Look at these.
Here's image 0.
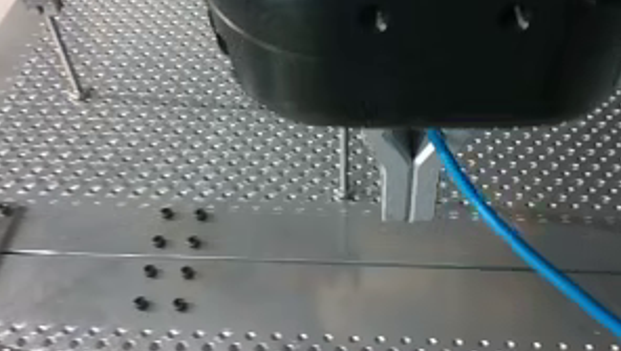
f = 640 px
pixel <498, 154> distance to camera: 618 millimeters.
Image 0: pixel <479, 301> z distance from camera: 512 millimeters.
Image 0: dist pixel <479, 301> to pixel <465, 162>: 154 millimeters.
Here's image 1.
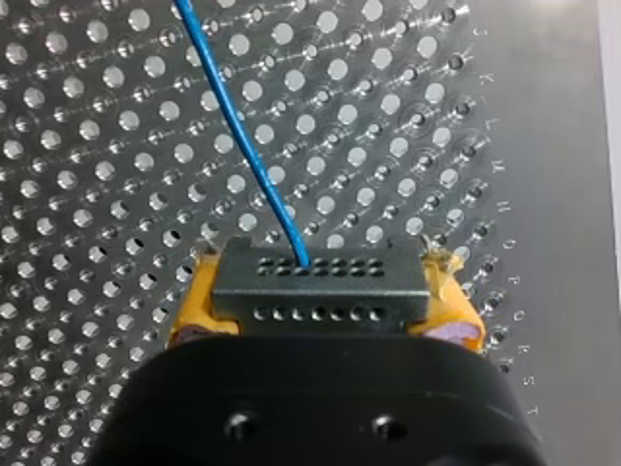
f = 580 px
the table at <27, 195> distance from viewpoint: 293 millimeters.
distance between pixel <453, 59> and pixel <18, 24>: 204 millimeters.
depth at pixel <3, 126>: 283 millimeters.
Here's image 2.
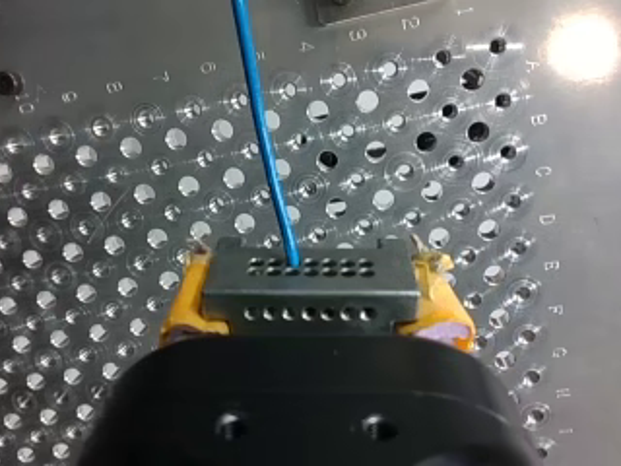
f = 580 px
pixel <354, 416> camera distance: 73 millimeters.
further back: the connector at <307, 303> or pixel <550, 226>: Pixel <550, 226>.
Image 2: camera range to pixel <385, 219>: 258 millimeters.
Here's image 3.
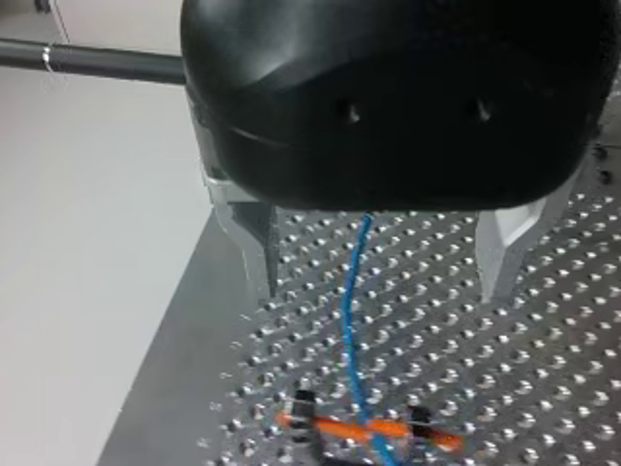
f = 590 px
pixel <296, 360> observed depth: 333 millimeters.
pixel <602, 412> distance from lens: 307 millimeters.
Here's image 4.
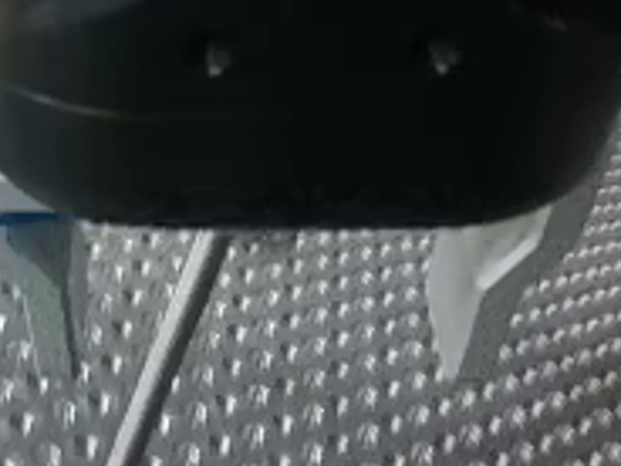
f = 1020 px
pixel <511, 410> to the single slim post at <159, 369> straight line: 200 millimeters.
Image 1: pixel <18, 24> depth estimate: 275 millimeters.
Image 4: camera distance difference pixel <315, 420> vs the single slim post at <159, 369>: 114 millimeters.
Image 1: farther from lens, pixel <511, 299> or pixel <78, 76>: Pixel <511, 299>.
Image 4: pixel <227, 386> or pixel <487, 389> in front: Pixel <227, 386>.
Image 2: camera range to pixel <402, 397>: 76 millimeters.
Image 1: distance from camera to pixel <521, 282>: 319 millimeters.
